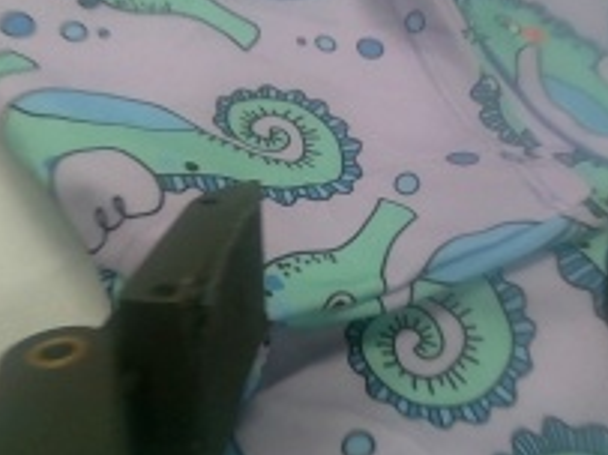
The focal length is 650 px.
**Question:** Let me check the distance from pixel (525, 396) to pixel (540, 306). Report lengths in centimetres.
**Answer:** About 2.1 cm

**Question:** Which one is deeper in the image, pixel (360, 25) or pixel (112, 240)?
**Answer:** Pixel (360, 25)

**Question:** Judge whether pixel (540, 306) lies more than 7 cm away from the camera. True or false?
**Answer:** True

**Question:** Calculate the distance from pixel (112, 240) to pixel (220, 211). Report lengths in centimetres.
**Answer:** About 4.8 cm

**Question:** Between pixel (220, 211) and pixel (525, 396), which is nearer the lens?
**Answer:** Pixel (220, 211)

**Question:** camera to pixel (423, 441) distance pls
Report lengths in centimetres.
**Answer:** About 12.5 cm

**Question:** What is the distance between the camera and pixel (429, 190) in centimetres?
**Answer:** About 15.9 cm

